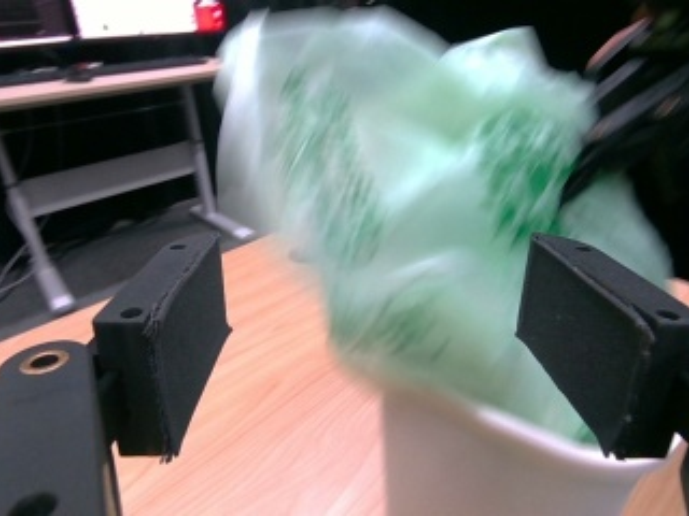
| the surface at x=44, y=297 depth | 168.8 cm. |
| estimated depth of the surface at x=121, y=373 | 7.2 cm. |
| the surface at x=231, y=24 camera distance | 214.3 cm. |
